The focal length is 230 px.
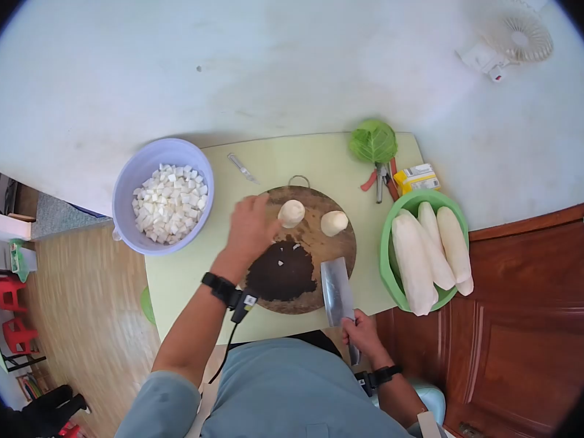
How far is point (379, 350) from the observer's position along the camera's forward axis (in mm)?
409

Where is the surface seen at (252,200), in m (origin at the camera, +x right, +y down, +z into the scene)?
(-0.077, -0.037, 0.434)

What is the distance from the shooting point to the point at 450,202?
0.537 meters

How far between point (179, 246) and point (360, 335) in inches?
18.54

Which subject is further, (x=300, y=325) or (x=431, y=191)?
(x=300, y=325)

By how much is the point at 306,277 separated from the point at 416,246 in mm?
282

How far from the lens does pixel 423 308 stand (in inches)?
17.15

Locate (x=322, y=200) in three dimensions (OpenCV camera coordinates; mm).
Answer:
(82, -51, 604)

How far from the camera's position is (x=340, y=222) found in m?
0.510

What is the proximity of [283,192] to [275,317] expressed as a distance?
39.7 centimetres

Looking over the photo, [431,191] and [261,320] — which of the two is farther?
[261,320]

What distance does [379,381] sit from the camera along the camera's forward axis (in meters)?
0.362

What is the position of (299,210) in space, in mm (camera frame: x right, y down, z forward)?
(16, -20, 502)

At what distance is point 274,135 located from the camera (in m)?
0.557

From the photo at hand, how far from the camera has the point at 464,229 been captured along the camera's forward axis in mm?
527

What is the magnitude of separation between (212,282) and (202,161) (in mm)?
315

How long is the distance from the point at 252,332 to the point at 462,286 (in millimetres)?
662

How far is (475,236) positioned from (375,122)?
1.490 ft

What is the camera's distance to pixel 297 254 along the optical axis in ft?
1.872

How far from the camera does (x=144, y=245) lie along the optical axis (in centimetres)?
49.3
